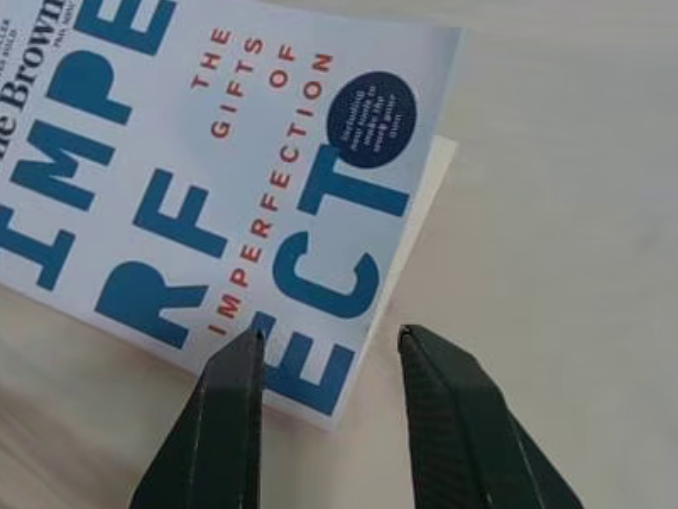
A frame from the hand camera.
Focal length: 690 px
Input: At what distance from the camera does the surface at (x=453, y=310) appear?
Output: approx. 0.269m
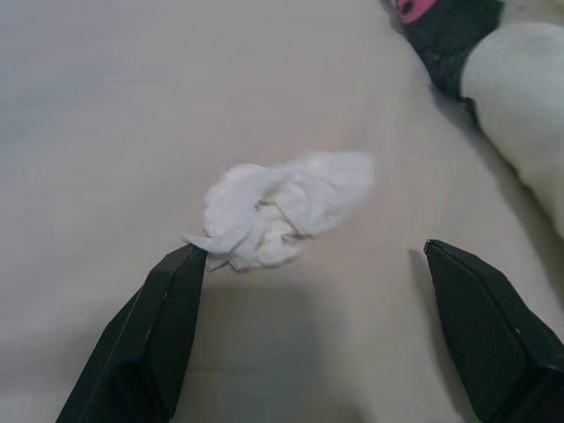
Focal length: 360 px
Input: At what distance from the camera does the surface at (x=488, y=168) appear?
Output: approx. 0.133m
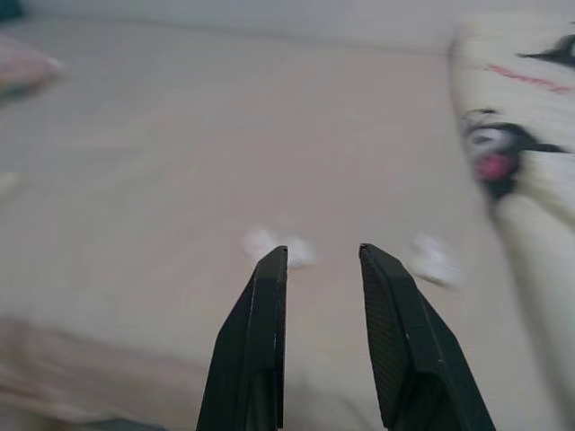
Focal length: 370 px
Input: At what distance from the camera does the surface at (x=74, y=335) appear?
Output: approx. 0.340m
